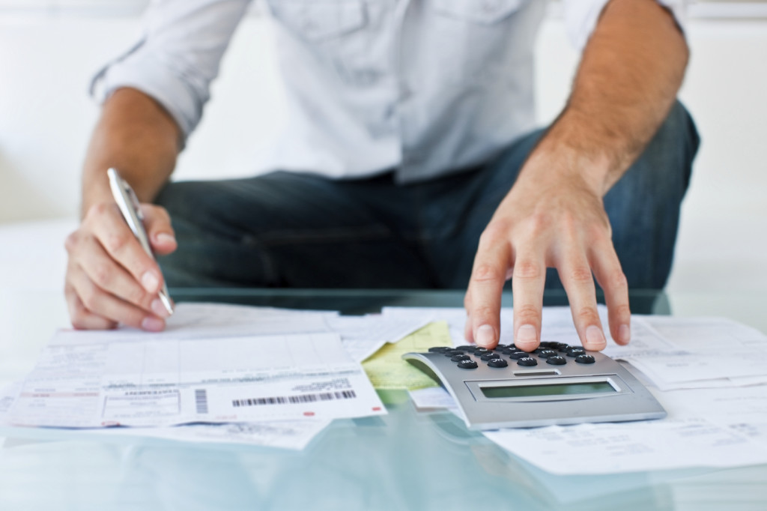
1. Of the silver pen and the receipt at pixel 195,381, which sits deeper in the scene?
silver pen
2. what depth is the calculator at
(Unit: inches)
21.7
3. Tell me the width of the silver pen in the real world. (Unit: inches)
0.4
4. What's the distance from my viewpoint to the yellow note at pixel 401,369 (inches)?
24.1
